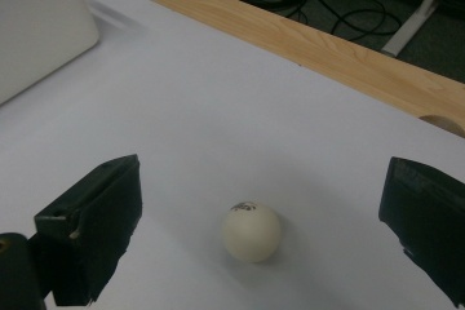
Question: Check whether the width of the cream ping-pong ball is under 20 millimeters.
Answer: no

Question: please estimate depth for the cream ping-pong ball
Answer: 176 millimeters

